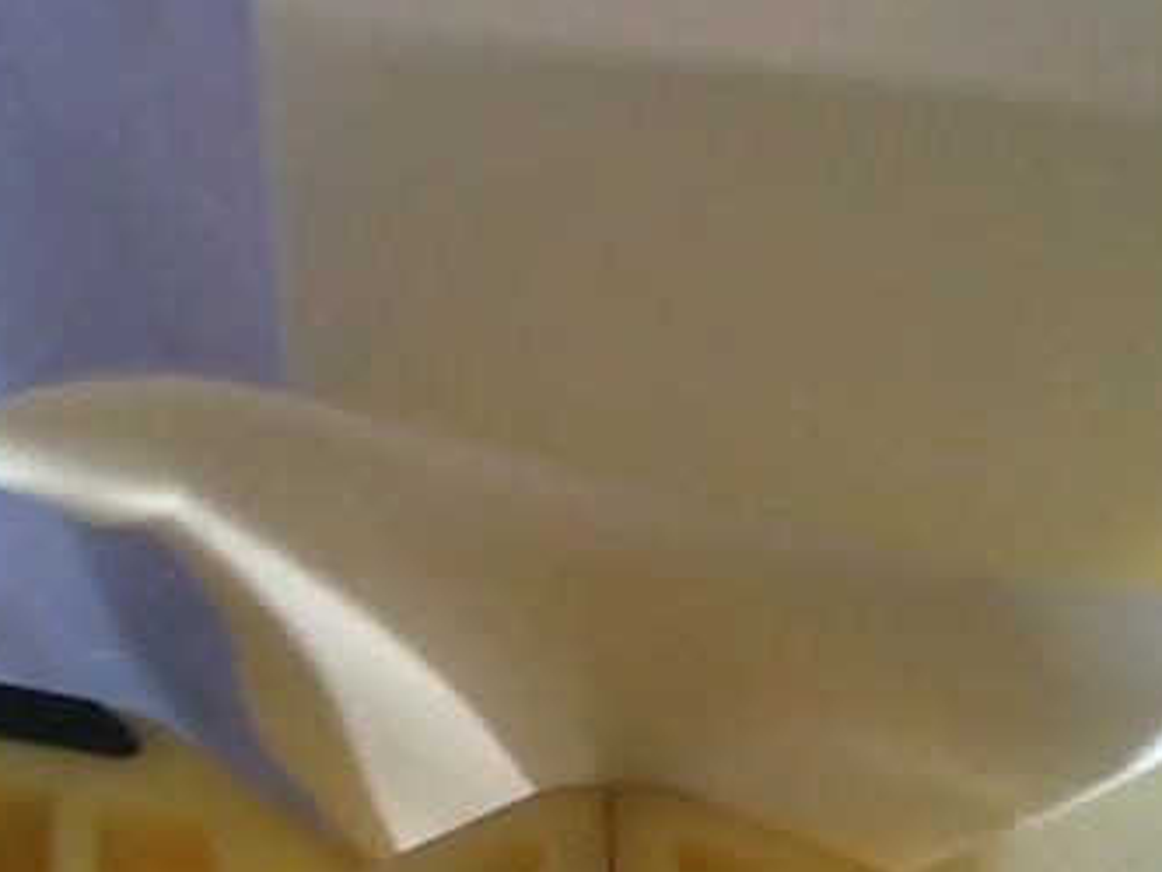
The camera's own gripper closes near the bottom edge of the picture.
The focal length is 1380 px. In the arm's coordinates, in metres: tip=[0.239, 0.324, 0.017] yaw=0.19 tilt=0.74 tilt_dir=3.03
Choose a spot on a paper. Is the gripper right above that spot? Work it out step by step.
Paper: pixel (474, 625)
Spot straight below the gripper: (654, 826)
Gap right in the image ≈ -0.014 m
Gap up in the image ≈ 0.013 m
Image right, in the arm's axes = (cos(yaw), sin(yaw)) = (cos(0.19), sin(0.19)) = (0.982, 0.189)
Image up, in the arm's axes = (-sin(yaw), cos(yaw)) = (-0.189, 0.982)
Move = gap right · image right + gap up · image up = -0.014 · (0.982, 0.189) + 0.013 · (-0.189, 0.982) = (-0.016, 0.010) m
New position = tip + move = (0.239, 0.324) + (-0.016, 0.010) = (0.223, 0.334) m
Distance to move = √((-0.016)² + 0.010²) = 0.019 m
Lined up (within 0.02 m)? 0.019 < 0.02, so yes
